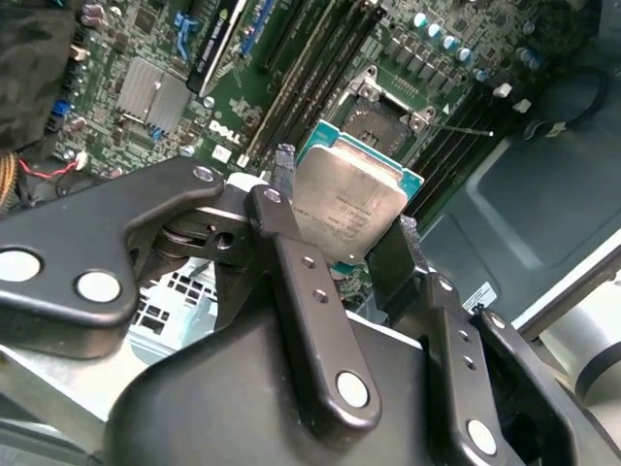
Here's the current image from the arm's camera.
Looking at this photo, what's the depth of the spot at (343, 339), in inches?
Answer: 2.8 inches
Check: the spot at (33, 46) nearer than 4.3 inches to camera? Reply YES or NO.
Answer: NO
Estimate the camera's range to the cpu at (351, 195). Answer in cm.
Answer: 13.9 centimeters
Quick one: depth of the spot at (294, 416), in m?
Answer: 0.060 meters
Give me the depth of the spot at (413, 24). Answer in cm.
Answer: 26.3 centimeters
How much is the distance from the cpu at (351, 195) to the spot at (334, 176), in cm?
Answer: 1.0 centimeters
